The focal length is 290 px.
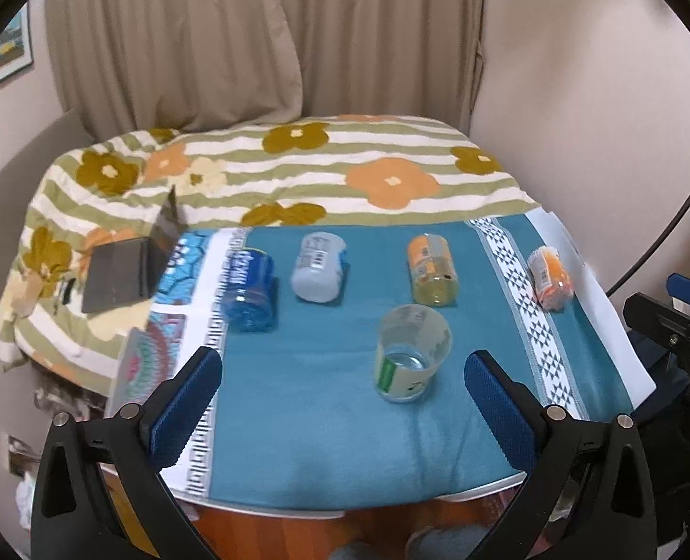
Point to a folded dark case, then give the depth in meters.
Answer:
[121,273], 0.623 meters

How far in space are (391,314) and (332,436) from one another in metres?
0.147

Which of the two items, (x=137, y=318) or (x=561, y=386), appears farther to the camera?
(x=137, y=318)

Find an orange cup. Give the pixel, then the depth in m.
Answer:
[550, 275], 0.337 m

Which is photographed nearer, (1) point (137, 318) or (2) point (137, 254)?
(1) point (137, 318)

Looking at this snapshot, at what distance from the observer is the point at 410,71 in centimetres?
113.3

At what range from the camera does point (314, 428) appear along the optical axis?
0.275m

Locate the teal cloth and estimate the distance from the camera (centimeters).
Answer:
(337,430), 27.4 centimeters

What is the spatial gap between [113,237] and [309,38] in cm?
116.8

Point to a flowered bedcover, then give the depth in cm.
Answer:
(393, 180), 86.2 cm

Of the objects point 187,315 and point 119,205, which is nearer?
point 187,315

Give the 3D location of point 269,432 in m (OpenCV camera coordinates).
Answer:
(-0.080, 0.164, 0.270)

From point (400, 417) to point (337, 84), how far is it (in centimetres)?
141.1

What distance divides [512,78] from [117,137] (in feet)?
5.997

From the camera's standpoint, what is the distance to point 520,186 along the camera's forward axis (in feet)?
3.319

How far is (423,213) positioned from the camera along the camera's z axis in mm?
765

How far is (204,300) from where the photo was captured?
0.371 m

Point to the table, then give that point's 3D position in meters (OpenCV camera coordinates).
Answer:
[482,489], at (0.145, 0.224, 0.221)

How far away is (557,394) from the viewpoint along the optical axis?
0.280 m

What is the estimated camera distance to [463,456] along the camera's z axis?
248 millimetres

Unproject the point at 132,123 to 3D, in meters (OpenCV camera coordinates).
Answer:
(-1.111, -0.802, 1.027)

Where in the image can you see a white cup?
(411, 355)

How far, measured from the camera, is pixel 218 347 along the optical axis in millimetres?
329
